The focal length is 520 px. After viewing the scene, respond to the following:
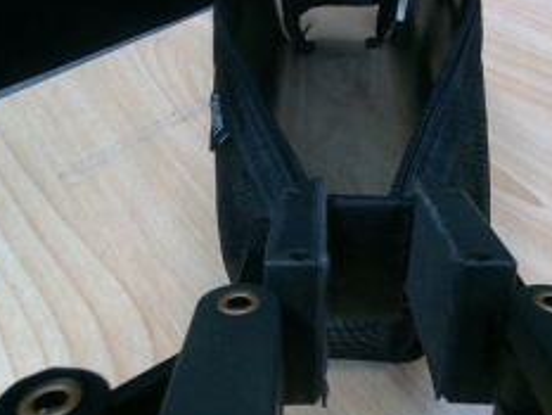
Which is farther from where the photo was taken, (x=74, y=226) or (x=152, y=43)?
(x=152, y=43)

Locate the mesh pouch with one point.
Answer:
(354,119)

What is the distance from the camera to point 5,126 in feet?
0.881

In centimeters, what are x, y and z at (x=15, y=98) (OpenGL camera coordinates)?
(-13.8, 5.8, -28.5)

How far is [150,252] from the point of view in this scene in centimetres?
20.6

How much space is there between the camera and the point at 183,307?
0.618 feet

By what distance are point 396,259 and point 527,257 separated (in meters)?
0.114

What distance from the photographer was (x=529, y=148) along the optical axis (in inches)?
8.95

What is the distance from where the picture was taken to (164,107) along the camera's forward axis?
0.879ft

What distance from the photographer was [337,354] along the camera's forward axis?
162 mm

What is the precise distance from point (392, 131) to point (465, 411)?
13.0 cm

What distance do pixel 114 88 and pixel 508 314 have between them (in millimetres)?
256

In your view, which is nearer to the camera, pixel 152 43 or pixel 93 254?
pixel 93 254

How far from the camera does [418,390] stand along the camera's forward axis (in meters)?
0.160

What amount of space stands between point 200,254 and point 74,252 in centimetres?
5.0

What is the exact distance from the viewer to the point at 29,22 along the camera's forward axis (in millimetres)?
358

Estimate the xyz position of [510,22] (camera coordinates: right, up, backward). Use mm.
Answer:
(143, 112, -300)

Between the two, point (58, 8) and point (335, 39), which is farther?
point (58, 8)
